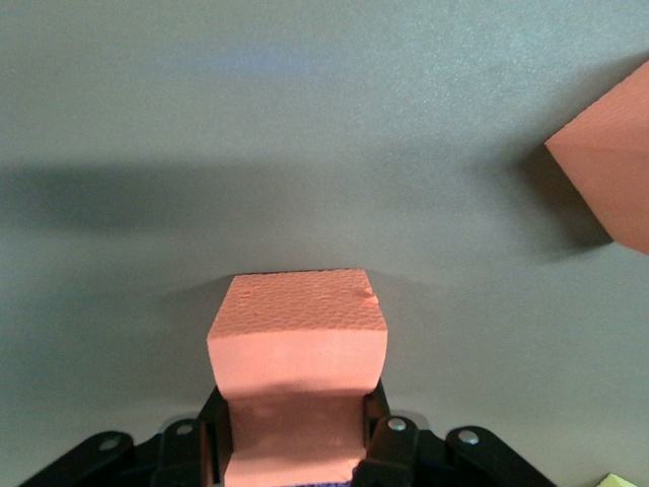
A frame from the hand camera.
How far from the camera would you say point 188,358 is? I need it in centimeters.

It's about 20cm away.

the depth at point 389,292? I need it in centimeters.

Depth: 19cm.

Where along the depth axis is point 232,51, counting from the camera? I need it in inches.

The camera is 6in from point 232,51.

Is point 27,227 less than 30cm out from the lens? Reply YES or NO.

YES.

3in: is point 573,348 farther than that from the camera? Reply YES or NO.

YES.

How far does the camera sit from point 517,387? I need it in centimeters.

Around 20cm.

